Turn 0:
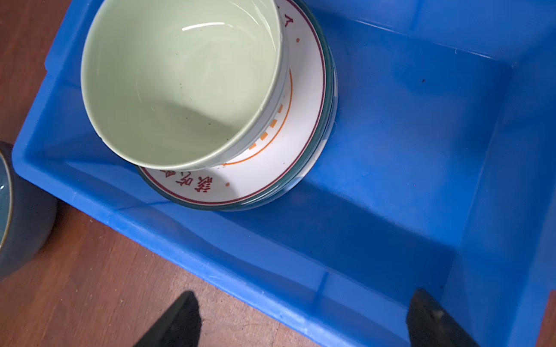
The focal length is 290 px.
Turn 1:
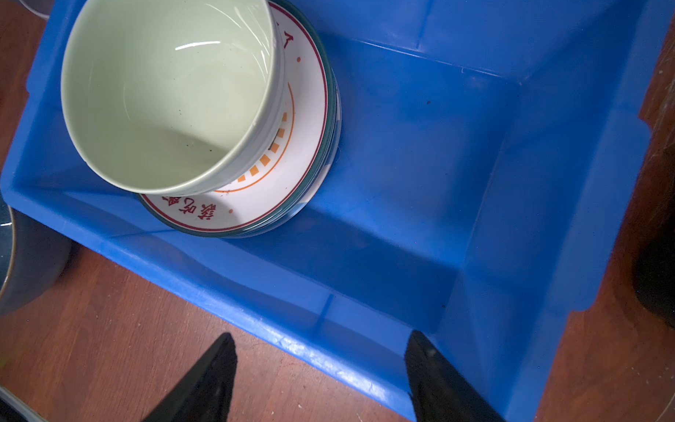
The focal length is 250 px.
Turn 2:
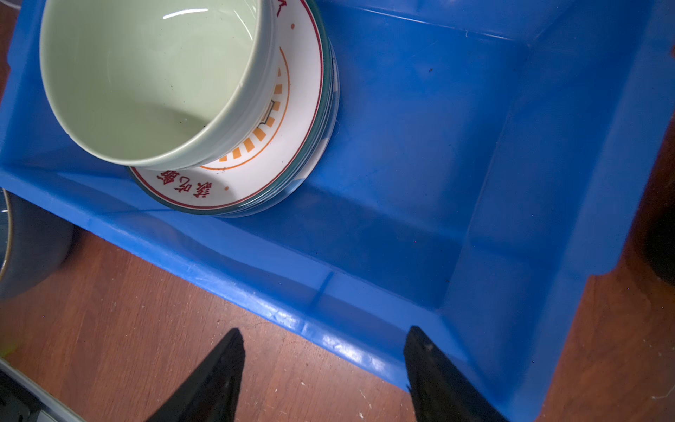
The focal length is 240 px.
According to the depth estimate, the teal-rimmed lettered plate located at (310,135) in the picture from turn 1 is 8 inches from the camera.
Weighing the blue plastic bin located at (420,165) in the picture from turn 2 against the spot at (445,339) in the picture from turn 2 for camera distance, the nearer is the spot at (445,339) in the picture from turn 2.
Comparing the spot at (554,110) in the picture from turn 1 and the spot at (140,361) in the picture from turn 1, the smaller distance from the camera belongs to the spot at (554,110) in the picture from turn 1.
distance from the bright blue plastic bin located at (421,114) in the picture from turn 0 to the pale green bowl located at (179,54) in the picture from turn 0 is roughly 9 inches
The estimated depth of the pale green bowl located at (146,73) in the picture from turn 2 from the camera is 8 inches.
